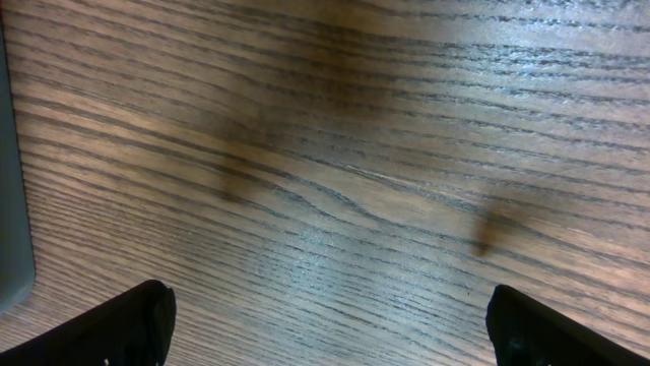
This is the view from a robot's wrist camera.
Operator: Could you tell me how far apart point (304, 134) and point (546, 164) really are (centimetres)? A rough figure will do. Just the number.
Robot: 7
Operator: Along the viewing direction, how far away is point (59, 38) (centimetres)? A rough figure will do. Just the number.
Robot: 11
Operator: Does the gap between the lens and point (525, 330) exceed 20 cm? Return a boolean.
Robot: false
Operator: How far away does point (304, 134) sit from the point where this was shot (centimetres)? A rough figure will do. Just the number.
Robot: 10
